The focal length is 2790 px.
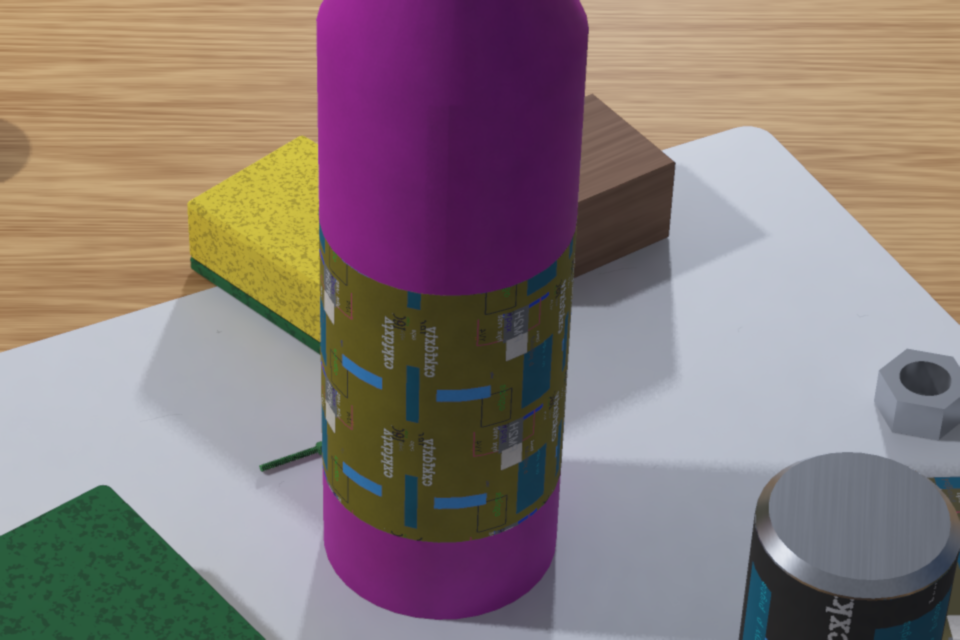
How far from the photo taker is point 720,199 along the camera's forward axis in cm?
120.9

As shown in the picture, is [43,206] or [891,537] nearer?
[891,537]

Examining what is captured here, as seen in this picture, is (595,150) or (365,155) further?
(595,150)

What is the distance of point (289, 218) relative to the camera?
1.133 metres

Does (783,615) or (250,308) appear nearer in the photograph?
(783,615)

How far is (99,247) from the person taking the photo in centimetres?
117.5

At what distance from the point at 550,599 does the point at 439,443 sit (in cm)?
9.9

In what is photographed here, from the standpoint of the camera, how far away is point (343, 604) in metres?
1.021

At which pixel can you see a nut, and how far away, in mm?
(916, 407), 1088 mm

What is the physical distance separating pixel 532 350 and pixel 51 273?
0.293m

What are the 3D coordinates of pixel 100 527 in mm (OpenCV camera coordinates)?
(-135, 74, 991)

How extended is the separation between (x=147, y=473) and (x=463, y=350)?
19.1 cm

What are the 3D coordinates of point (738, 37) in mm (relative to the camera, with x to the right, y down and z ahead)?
(121, -132, 1304)

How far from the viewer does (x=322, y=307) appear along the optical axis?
962mm

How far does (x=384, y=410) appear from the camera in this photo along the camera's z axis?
3.134ft

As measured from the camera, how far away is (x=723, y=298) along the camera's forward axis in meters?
1.158

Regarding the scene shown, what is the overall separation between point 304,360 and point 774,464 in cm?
19.3

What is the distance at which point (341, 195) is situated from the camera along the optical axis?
2.986 feet
